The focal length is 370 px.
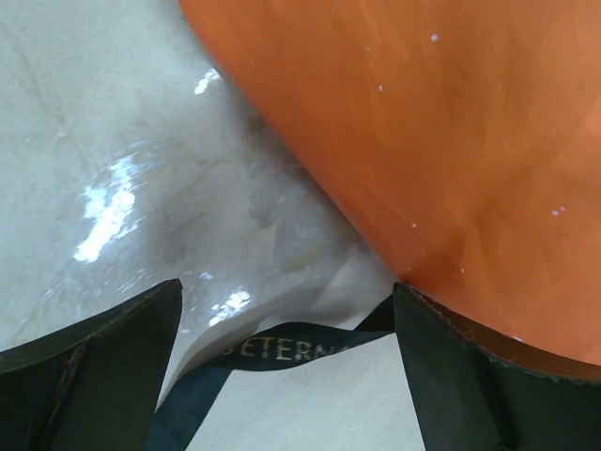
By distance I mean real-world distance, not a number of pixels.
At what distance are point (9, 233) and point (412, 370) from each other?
0.541 feet

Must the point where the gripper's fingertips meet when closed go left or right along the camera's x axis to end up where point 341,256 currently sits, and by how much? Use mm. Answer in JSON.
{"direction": "right", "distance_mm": 25}

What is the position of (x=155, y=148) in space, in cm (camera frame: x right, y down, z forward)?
(-6.2, -3.3, 14.9)

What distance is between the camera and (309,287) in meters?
0.183

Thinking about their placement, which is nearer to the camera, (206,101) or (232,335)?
(206,101)

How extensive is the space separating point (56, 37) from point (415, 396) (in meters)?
0.178

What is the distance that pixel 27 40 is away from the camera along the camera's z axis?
0.130 metres

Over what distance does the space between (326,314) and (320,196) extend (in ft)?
0.203

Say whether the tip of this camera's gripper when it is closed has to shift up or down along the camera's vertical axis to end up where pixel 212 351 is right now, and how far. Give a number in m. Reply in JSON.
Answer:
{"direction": "down", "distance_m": 0.037}

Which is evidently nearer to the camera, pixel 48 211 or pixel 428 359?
pixel 428 359

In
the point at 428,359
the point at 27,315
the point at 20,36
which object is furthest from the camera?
the point at 27,315

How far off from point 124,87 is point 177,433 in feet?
0.555

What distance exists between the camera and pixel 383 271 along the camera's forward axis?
0.620 ft

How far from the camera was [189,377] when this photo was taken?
0.589ft

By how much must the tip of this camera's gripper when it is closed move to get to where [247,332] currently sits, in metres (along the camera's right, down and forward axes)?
(-0.021, 0.027, 0.035)

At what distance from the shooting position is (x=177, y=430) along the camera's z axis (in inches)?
7.44

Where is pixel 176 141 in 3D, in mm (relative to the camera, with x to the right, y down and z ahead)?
(-54, -36, 150)

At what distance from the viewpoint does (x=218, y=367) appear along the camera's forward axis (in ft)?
0.584

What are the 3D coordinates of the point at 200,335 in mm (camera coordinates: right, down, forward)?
(-52, 52, 178)

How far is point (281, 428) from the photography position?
8.09 inches

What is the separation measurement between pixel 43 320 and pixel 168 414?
7.5 cm

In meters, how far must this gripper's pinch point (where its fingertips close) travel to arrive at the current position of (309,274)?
0.034

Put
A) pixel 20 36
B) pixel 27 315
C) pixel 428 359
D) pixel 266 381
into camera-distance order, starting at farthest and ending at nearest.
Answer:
pixel 266 381 → pixel 27 315 → pixel 20 36 → pixel 428 359

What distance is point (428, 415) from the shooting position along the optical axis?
4.20 inches

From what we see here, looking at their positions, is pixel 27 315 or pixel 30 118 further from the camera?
pixel 27 315

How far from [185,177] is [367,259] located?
0.095m

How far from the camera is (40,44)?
0.131 meters
